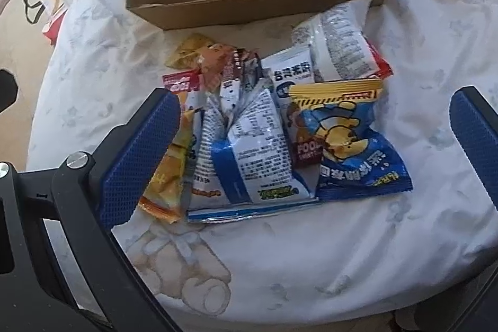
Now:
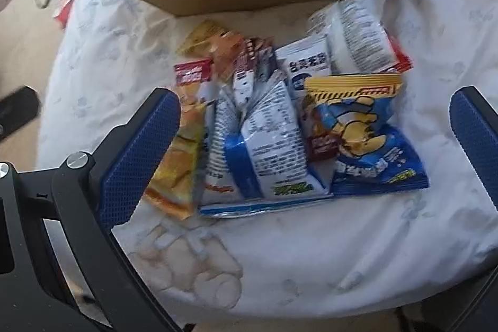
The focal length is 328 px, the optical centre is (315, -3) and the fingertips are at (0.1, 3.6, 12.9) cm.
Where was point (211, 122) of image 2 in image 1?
[198, 129]
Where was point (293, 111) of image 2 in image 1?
[278, 118]
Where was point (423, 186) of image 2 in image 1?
[407, 189]
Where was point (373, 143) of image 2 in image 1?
[356, 146]
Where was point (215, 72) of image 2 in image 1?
[203, 82]
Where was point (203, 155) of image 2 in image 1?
[190, 162]
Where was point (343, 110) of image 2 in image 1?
[325, 115]
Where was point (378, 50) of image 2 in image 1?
[359, 58]
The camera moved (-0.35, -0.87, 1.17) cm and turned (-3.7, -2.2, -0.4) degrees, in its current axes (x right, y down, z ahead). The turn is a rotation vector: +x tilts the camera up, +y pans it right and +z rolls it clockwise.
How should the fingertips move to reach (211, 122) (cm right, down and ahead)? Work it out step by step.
Match in image 1: (198, 129)
Lens distortion: too large to triangulate
Estimated depth ~ 23.7 cm
Right of the camera ~ -8.3 cm
Down from the camera ~ 10.0 cm
From the fingertips = (right, down, depth) - fingertips = (-8.3, 10.0, 23.7) - (0.1, 3.6, 12.9) = (-8.4, 6.4, 10.8) cm
Would closing now pinch that exact spot? no
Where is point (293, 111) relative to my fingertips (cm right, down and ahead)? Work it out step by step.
Match in image 1: (278, 118)
Lens distortion: small
With the camera's turn undone = (278, 118) rotated by (3.7, 2.2, 0.4) degrees = (291, 94)
Disparity in y = 94 - 111 = -17 px
Pixels from centre = 94 - (-3) = 97 px
Depth = (focal length * move down - pixels from centre * move ahead) / disparity = (328 * (-0.87) - 97 * 1.17) / (-17) = (-285.36 - 113.49) / (-17) = -398.85 / (-17) = 23.5 cm
Right of the camera ~ -1.7 cm
Down from the camera ~ 8.6 cm
From the fingertips = (right, down, depth) - fingertips = (-1.7, 8.6, 23.5) - (0.1, 3.6, 12.9) = (-1.8, 5.0, 10.6) cm
Would closing now pinch that exact spot? no
